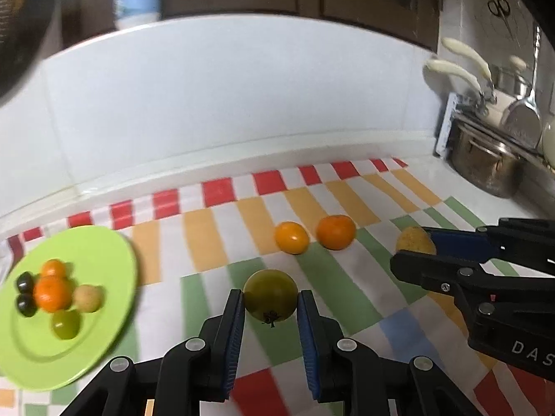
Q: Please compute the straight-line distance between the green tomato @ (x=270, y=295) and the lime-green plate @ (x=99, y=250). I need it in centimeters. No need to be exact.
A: 23 cm.
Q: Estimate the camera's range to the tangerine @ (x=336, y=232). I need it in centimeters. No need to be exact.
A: 25 cm.
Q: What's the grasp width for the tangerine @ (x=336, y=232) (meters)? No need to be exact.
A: 0.04 m.
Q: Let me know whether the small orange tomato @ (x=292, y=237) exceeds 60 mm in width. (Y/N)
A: N.
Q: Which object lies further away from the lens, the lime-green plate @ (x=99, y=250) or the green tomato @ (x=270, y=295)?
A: The lime-green plate.
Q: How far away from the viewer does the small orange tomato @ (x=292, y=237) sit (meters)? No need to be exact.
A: 0.25 m.
